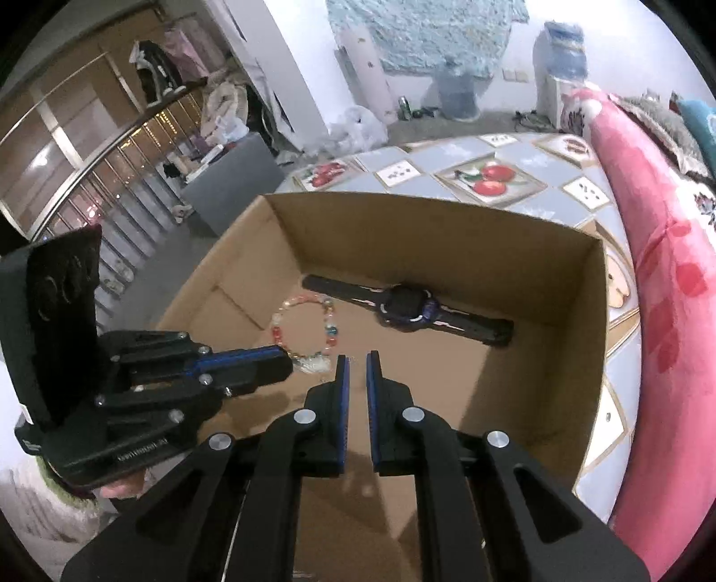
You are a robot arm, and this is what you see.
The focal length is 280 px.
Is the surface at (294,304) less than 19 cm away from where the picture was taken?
no
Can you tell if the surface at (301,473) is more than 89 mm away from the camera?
no
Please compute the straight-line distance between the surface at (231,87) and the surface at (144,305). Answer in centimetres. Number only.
167.6
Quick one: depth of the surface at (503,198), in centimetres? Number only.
31.0
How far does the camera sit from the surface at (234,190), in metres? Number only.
1.413
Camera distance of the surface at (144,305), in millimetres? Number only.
1524
